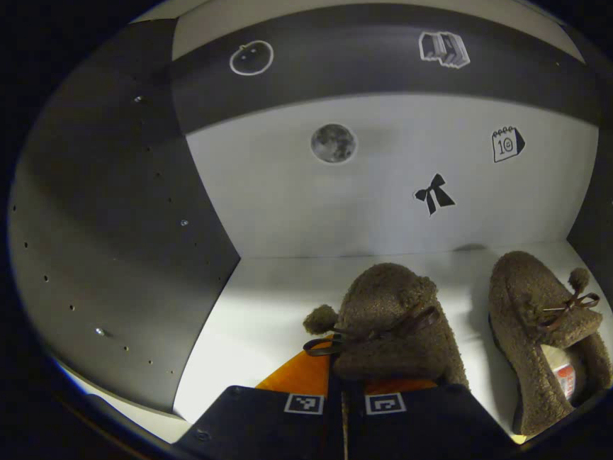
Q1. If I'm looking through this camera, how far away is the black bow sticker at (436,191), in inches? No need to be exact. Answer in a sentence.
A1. In this image, the depth of the black bow sticker at (436,191) is roughly 8in.

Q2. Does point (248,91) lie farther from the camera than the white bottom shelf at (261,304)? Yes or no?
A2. No

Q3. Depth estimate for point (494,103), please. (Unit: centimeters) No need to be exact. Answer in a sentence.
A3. Relative to the camera, point (494,103) sits at a depth of 12cm.

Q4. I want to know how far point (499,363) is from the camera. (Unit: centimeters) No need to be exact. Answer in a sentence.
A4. The range from the camera to point (499,363) is 11cm.

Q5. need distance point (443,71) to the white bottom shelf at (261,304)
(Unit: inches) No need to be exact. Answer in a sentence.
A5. Point (443,71) and the white bottom shelf at (261,304) sit about 12in from each other.

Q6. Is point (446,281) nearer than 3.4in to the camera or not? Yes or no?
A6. No

